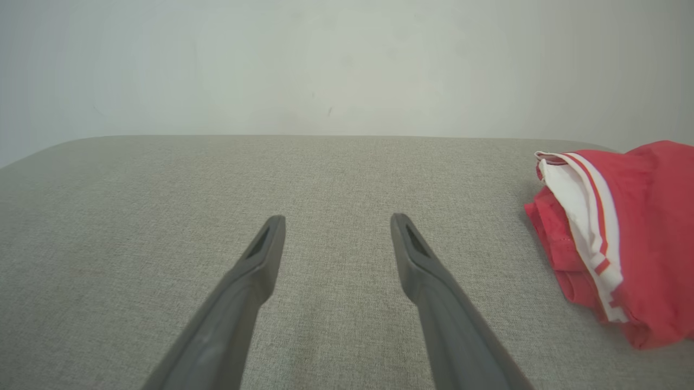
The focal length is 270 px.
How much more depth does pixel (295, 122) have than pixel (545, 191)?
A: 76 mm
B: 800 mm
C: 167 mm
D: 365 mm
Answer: D
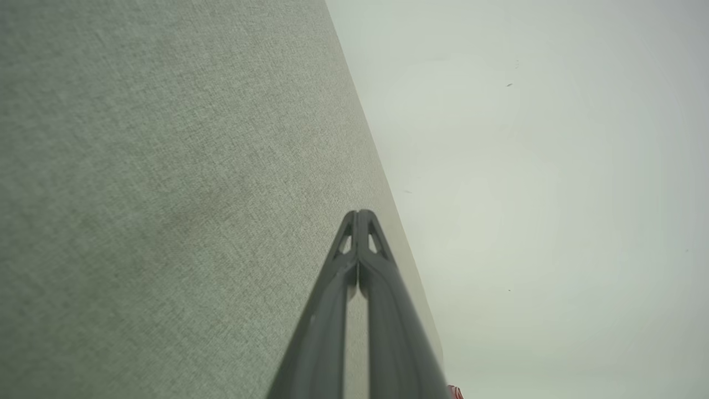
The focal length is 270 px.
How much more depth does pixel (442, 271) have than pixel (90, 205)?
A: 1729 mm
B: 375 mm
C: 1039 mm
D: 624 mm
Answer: D
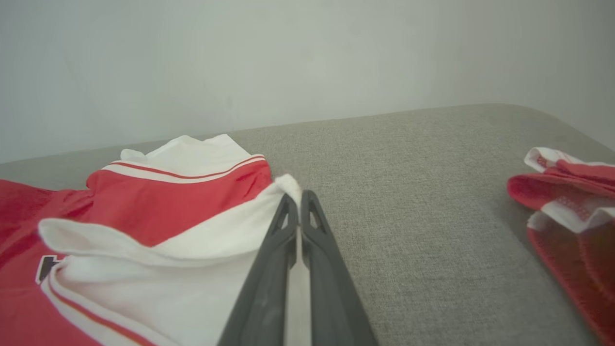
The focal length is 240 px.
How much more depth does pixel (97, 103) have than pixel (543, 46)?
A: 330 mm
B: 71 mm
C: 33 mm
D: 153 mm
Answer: B
